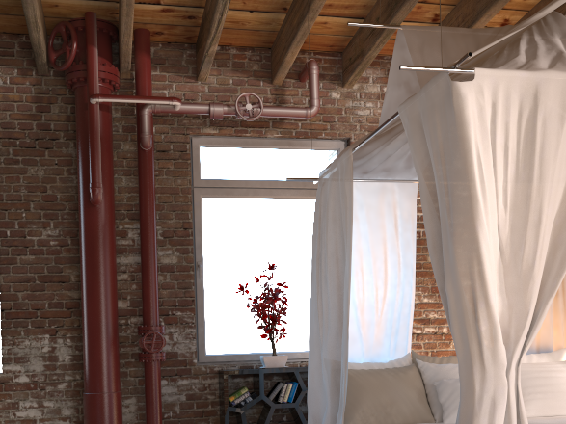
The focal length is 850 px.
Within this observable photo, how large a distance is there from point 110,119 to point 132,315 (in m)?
1.45

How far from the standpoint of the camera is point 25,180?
257 inches

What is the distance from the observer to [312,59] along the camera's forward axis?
6770 mm

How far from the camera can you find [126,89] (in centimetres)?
678

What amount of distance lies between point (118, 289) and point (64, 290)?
1.28ft

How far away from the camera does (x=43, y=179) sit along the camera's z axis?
258 inches

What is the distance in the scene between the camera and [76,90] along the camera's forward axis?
6.46m

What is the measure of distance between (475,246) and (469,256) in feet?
0.18

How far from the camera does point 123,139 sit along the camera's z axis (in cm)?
671

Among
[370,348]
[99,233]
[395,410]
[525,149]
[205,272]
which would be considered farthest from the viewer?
[205,272]

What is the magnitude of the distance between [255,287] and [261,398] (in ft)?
3.12

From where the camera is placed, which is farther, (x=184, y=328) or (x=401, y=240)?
(x=184, y=328)

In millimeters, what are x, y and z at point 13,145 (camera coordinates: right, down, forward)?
(-1980, -465, 6543)

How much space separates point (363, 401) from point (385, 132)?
162 cm

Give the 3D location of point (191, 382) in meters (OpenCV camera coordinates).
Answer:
(-0.71, 1.31, 6.51)

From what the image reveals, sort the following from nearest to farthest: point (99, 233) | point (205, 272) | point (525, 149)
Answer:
1. point (525, 149)
2. point (99, 233)
3. point (205, 272)

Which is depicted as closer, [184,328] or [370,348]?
[370,348]

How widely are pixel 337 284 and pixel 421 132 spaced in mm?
1512

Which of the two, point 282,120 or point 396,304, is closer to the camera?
point 396,304

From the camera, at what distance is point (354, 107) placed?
7.12m

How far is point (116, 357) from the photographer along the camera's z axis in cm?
618

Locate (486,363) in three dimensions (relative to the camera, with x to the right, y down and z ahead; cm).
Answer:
(81, 60, 330)

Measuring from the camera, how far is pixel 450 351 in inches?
274
